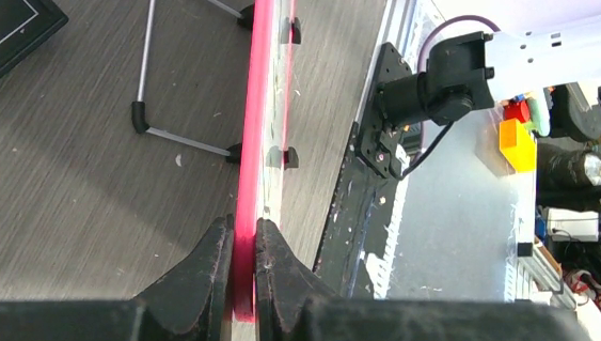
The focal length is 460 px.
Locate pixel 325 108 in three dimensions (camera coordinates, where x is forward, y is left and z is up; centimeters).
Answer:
(55.9, -2.8, 7.4)

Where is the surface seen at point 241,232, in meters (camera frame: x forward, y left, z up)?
(0.126, 0.016, -0.017)

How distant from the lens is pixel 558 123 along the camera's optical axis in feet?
5.918

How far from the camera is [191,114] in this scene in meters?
0.406

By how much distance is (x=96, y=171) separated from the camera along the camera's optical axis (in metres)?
0.331

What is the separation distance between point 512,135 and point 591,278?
334.1 centimetres

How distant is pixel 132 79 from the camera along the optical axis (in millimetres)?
367

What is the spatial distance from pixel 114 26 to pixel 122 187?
0.133m

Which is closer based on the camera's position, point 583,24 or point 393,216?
point 583,24

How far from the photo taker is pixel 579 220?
3.642 metres

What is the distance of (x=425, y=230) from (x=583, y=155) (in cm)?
325.6

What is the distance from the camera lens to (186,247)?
0.380m

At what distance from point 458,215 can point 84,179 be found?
2.013ft

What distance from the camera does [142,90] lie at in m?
0.369

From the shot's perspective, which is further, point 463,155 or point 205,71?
point 463,155

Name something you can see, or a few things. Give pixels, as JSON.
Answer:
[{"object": "wire stand", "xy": [180, 62]}]

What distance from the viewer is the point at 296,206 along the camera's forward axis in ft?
1.611

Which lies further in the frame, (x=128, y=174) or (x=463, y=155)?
(x=463, y=155)
